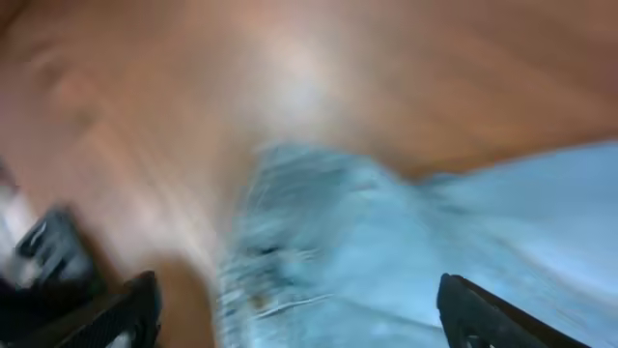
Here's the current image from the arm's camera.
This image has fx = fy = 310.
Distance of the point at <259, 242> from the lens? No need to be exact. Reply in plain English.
Measured from the camera, the point at <259, 242> is 14 in away.
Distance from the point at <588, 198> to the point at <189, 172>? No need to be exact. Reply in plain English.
The estimated distance from the point at <588, 198> to the point at <189, 172> is 16 in.
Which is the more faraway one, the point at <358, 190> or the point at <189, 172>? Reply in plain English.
For the point at <358, 190> versus the point at <189, 172>, the deeper object is the point at <189, 172>.
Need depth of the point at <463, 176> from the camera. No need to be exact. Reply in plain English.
The point at <463, 176> sits 12 in from the camera.
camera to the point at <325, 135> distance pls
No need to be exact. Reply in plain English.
The point at <325, 135> sits 14 in from the camera.
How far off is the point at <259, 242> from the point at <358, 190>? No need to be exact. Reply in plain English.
The distance of the point at <358, 190> from the point at <259, 242> is about 5 in.
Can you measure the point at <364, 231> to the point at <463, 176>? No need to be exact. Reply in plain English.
The point at <463, 176> lies at a distance from the point at <364, 231> of about 4 in.
